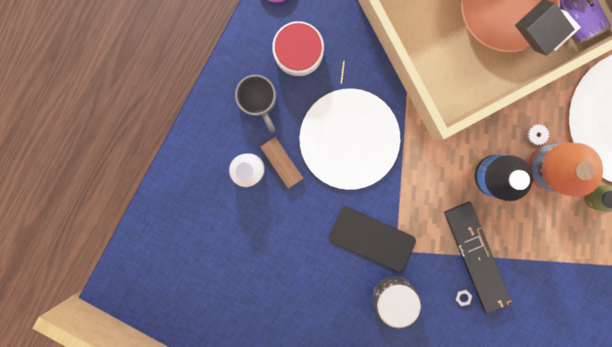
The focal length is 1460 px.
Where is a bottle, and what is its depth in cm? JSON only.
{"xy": [566, 168], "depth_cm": 233.9}
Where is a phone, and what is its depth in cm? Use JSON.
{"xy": [372, 239], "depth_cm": 260.6}
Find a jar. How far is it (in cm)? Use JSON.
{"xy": [298, 48], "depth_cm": 247.1}
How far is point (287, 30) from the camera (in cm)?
247.0
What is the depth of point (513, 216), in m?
2.613
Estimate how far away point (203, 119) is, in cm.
261.2
